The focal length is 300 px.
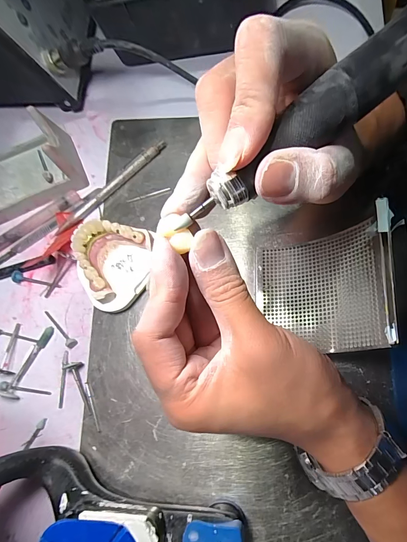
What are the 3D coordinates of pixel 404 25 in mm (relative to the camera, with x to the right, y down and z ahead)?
(89, -104, 136)

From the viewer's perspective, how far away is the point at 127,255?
29.6 cm

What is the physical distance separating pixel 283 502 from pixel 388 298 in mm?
179

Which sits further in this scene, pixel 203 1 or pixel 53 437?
pixel 203 1

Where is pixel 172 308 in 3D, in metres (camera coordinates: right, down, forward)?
(-0.012, 0.019, 0.134)

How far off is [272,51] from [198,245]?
0.075 meters

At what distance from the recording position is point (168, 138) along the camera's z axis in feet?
1.138

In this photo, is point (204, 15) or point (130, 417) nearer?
point (130, 417)

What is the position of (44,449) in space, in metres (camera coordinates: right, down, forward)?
(-0.121, 0.144, 0.238)

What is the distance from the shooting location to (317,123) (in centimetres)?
13.4

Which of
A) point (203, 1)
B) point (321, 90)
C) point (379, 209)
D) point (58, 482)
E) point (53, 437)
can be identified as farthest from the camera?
point (203, 1)

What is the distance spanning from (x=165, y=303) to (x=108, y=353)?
0.562 ft

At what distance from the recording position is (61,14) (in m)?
0.370

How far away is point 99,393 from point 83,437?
3.9 centimetres

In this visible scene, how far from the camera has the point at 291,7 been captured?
0.373m

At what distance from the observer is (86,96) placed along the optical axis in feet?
1.275

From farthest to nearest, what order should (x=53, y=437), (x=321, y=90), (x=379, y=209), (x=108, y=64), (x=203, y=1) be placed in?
(x=108, y=64)
(x=203, y=1)
(x=53, y=437)
(x=379, y=209)
(x=321, y=90)

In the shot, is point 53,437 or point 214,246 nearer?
point 214,246

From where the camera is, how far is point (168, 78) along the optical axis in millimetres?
373

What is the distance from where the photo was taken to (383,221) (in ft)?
0.614

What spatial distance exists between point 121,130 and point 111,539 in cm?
36.3

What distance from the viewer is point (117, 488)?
23.3 cm

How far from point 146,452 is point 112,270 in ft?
0.530
